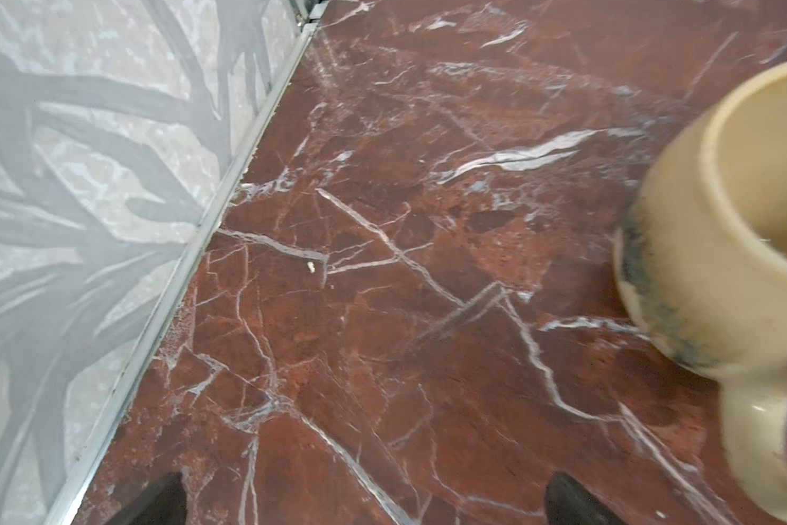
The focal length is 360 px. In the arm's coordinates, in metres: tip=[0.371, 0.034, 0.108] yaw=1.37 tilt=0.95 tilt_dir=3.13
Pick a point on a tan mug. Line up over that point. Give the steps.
Tan mug: at (763, 263)
Spot straight below the gripper: (417, 490)
Offset right in the picture ≈ 0.114 m
Offset up in the picture ≈ 0.054 m
Picture right, in the arm's axes = (cos(yaw), sin(yaw)) = (cos(1.37), sin(1.37)) = (0.199, 0.980)
Picture up, in the arm's axes = (-sin(yaw), cos(yaw)) = (-0.980, 0.199)
Move = offset right · picture right + offset up · picture up = 0.114 · (0.199, 0.980) + 0.054 · (-0.980, 0.199) = (-0.030, 0.122) m
Target = tip + move = (0.371, 0.034) + (-0.030, 0.122) = (0.341, 0.156) m
Distance to move = √((-0.030)² + 0.122²) = 0.126 m
Lined up to begin with (within 0.02 m)? 0.126 ≥ 0.02, so no
